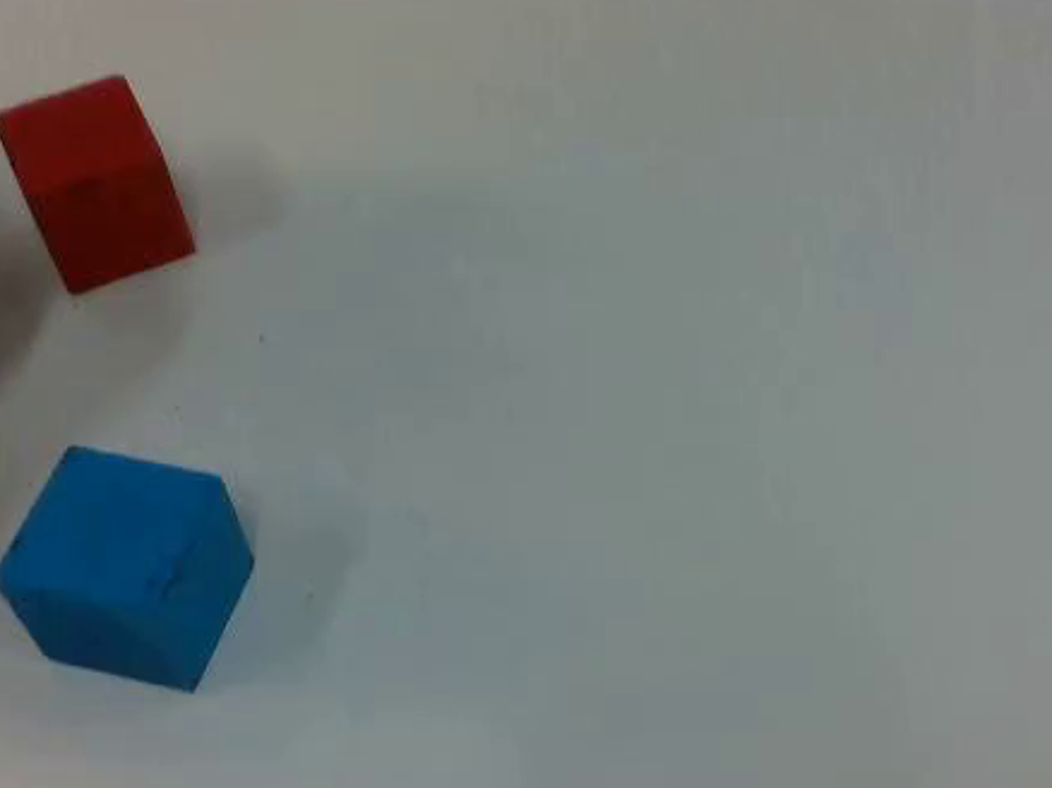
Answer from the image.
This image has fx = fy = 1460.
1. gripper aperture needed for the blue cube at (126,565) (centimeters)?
6.8 cm
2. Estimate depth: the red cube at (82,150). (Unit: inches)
19.9 in
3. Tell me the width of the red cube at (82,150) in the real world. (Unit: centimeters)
4.7 cm
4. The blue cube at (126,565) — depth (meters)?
0.412 m
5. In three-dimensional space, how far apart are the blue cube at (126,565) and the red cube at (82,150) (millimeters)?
175 mm
